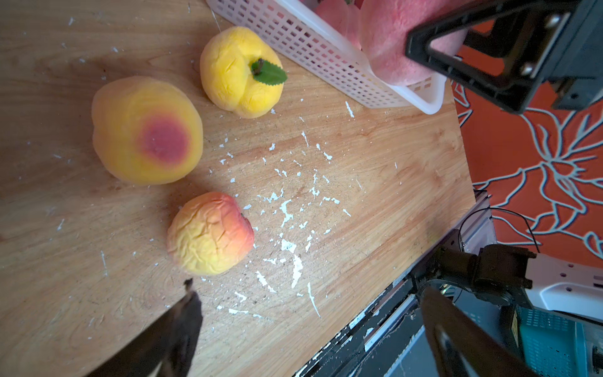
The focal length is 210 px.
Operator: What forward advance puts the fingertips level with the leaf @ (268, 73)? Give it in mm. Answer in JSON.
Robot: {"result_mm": 149}
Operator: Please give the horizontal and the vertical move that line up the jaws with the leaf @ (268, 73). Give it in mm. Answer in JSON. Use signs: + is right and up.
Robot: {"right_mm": -32, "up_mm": 84}
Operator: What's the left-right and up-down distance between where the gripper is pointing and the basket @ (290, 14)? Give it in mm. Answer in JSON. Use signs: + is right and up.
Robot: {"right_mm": -13, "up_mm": 127}
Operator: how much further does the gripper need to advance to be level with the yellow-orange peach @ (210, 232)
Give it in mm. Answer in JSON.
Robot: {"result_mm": 73}
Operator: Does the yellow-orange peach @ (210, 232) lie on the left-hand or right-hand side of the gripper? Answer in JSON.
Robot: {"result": "left"}
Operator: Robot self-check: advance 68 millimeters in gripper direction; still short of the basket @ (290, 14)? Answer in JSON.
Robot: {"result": true}
